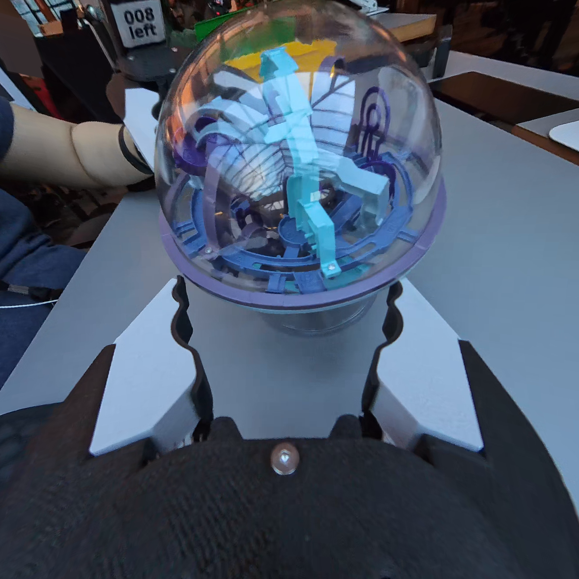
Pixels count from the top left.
farthest of the forearm at (62, 156) and the surface at (6, 367):
forearm at (62, 156)
farthest of the surface at (339, 327) and the surface at (545, 166):
surface at (545, 166)
farthest of the surface at (198, 465) and the surface at (96, 283):
surface at (96, 283)
farthest of the surface at (364, 413) and the surface at (534, 138):
surface at (534, 138)
point-to-point distance the forearm at (62, 156)–the surface at (545, 166) (centimetres):
63.9
